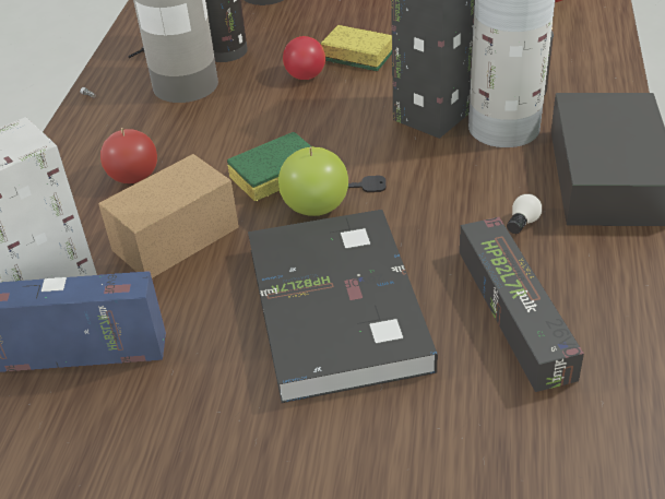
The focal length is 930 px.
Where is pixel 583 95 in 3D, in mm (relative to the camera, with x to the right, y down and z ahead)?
(297, -182, 1089)

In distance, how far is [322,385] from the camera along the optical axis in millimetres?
841

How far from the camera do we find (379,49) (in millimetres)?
1250

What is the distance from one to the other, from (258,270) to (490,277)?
0.232 m

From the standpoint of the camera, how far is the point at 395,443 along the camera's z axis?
80.2 centimetres

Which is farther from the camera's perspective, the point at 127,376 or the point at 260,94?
the point at 260,94

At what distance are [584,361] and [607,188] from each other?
8.13 inches

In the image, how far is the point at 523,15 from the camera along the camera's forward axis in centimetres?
100.0

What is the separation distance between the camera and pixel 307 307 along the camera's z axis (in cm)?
89.4

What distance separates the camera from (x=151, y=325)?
85.8 centimetres

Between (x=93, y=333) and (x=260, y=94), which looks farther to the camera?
(x=260, y=94)

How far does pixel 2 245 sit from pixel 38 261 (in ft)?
0.143

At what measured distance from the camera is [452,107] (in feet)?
3.707

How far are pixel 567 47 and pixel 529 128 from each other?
0.793 feet

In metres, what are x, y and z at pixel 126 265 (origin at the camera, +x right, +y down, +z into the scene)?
(-0.220, 0.017, 0.994)

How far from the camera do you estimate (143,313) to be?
2.780 ft

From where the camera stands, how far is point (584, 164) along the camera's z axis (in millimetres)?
990

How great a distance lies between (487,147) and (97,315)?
0.517 m

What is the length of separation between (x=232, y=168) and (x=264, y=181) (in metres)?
0.052

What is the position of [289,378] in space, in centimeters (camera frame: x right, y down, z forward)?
(-3.8, 11.5, 82.9)
